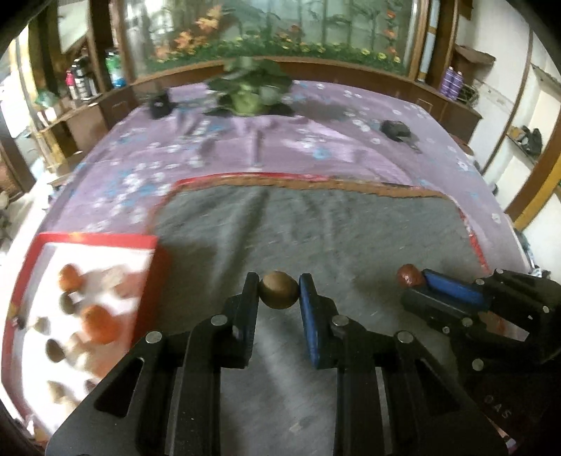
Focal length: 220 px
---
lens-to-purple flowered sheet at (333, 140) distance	28.6 cm
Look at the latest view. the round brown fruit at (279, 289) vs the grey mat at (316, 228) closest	The round brown fruit
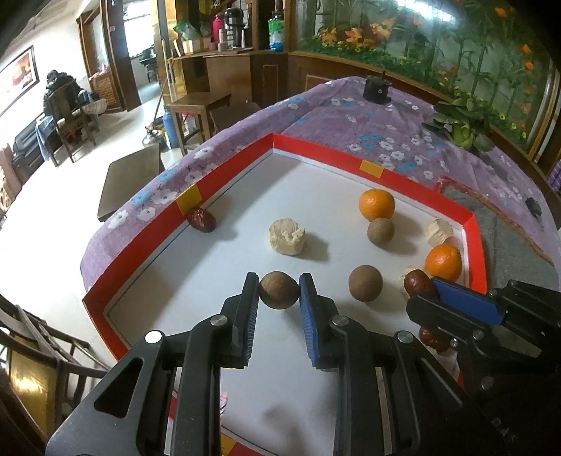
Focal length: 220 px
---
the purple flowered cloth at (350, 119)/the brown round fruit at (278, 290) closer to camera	The brown round fruit
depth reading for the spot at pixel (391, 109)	40.0 cm
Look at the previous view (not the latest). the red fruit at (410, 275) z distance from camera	11.6 cm
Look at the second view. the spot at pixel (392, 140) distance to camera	30.4 cm
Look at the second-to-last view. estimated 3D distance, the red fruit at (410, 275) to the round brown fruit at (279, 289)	8.4 cm
